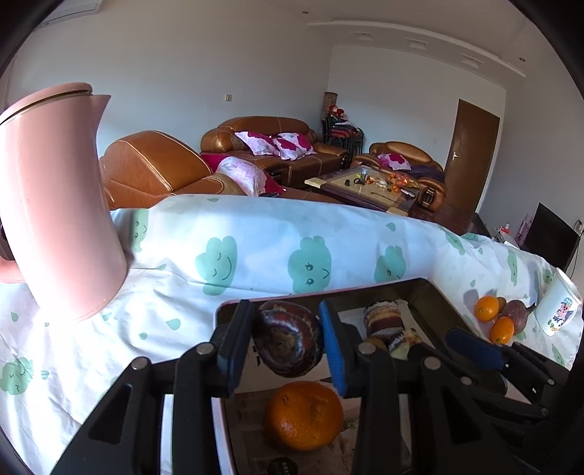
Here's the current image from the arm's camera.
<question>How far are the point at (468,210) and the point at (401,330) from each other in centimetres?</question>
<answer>462.9 centimeters</answer>
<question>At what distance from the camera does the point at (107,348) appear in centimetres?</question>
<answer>13.1 centimeters</answer>
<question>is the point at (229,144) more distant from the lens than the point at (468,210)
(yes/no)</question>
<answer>No</answer>
